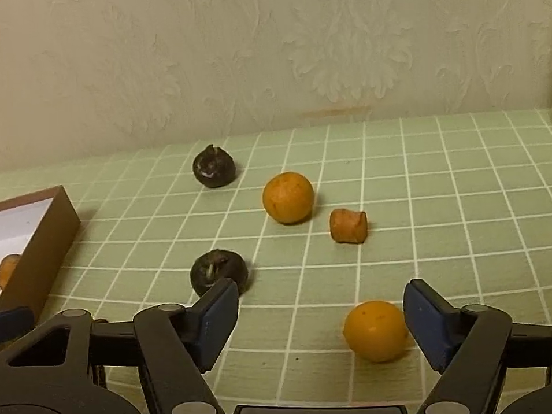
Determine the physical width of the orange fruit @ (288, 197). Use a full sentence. In reality, the orange fruit @ (288, 197) is 38mm wide.
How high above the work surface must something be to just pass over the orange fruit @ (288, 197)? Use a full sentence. The top of the orange fruit @ (288, 197) is 34mm above the work surface.
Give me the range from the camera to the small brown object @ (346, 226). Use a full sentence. From the lens, the small brown object @ (346, 226) is about 294mm away.
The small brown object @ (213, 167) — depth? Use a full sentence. From the lens, the small brown object @ (213, 167) is about 391mm away.
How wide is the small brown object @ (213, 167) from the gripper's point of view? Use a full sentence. The physical width of the small brown object @ (213, 167) comes out to 40mm.
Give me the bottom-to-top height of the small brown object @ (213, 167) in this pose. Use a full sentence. The small brown object @ (213, 167) stands 27mm high.
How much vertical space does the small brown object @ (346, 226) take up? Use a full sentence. The small brown object @ (346, 226) rises 21mm from the work surface.
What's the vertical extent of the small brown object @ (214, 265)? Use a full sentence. The small brown object @ (214, 265) rises 25mm from the work surface.
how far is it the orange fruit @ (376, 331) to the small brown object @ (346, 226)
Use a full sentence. Going straight from the orange fruit @ (376, 331) to the small brown object @ (346, 226) covers 98mm.
